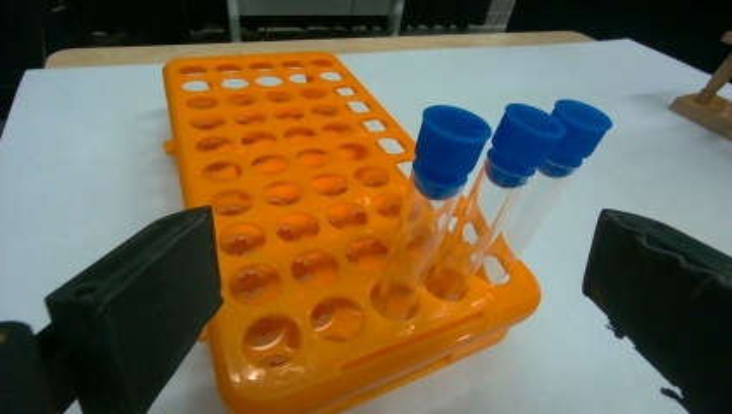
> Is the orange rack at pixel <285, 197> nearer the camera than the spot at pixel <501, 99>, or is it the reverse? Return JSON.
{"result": "orange rack at pixel <285, 197>"}
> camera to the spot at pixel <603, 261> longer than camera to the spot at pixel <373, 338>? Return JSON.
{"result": false}
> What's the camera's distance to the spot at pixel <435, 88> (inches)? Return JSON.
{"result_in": 15.1}
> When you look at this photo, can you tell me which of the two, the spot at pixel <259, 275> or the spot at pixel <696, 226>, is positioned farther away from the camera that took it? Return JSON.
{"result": "spot at pixel <696, 226>"}
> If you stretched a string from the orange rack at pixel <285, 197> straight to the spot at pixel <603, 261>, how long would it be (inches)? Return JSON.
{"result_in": 5.1}
